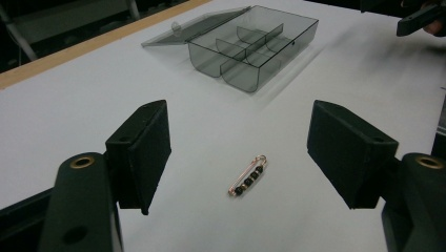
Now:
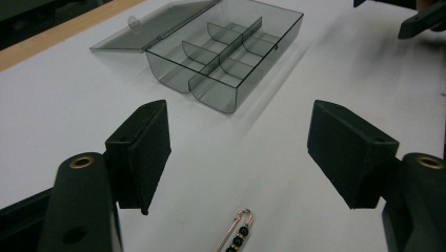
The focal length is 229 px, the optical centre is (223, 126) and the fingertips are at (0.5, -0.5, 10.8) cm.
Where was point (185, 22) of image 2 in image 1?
[220, 24]
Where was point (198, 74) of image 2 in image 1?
[229, 58]
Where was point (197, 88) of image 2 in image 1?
[227, 73]
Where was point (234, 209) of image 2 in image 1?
[251, 156]
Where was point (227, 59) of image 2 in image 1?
[253, 53]
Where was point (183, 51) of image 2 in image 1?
[216, 48]
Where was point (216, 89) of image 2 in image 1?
[242, 74]
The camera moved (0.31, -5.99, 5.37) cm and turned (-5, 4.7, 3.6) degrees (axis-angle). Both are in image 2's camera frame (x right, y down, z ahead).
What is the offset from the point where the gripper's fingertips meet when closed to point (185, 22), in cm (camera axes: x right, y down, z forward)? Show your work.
Match in image 1: (220, 24)
Lens distortion: small
Corrected for the turn = (220, 24) rotated by (5, -4.7, -3.6) degrees = (193, -1)
Parallax in y = -1 − 22 = -23 px
Pixels from centre = -1 − 126 = -127 px
Depth = (focal length × move down − pixels from centre × move ahead) / parallax = (229 × (-5.99) − (-127) × 5.37) / (-23) = (-1371.71 − (-681.99)) / (-23) = -689.72 / (-23) = 30.0 cm
Right of the camera = (x − centre x) × depth / focal length = (185 − 223) × 30.0 / 229 = -5.0 cm
Down from the camera = (y − centre y) × depth / focal length = (22 − 126) × 30.0 / 229 = -13.6 cm
Offset = (right, down, depth) − fingertips = (-5.0, -13.6, 30.0) − (0.5, -0.5, 10.8) = (-5.5, -13.1, 19.2) cm
If I closed now, would that point be between the fingertips? no
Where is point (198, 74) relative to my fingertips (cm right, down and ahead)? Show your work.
Match in image 1: (229, 58)
Lens distortion: small
Corrected for the turn = (229, 58) rotated by (5, -4.7, -3.6) degrees = (205, 36)
Parallax in y = 36 − 74 = -38 px
Pixels from centre = 36 − 126 = -90 px
Depth = (focal length × move down − pixels from centre × move ahead) / parallax = (229 × (-5.99) − (-90) × 5.37) / (-38) = (-1371.71 − (-483.3)) / (-38) = -888.41 / (-38) = 23.4 cm
Right of the camera = (x − centre x) × depth / focal length = (198 − 223) × 23.4 / 229 = -2.6 cm
Down from the camera = (y − centre y) × depth / focal length = (74 − 126) × 23.4 / 229 = -5.3 cm
Offset = (right, down, depth) − fingertips = (-2.6, -5.3, 23.4) − (0.5, -0.5, 10.8) = (-3.1, -4.8, 12.6) cm
If I closed now, would that point be between the fingertips? no
